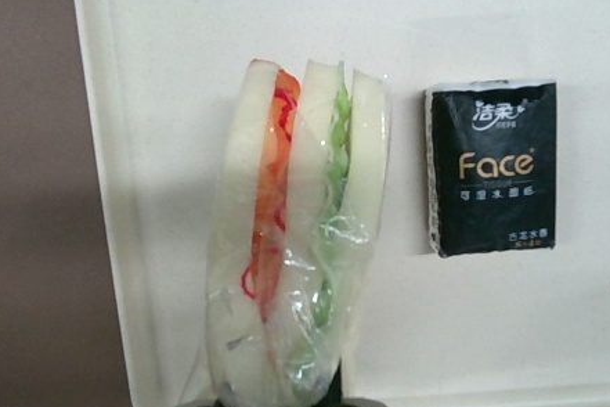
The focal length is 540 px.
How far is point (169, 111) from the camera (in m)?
0.246
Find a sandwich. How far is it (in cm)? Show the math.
Pixel: (300, 237)
Edges: (206, 282), (357, 304)
Size in pixels = √((357 − 206)² + (304 − 282)²) = 153 px
Actual size ≈ 4.1 cm
Depth = focal length × actual size / size in pixels = 540 × 4.1 / 153 = 14.5 cm
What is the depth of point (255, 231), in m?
0.145
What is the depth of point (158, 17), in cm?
23.7
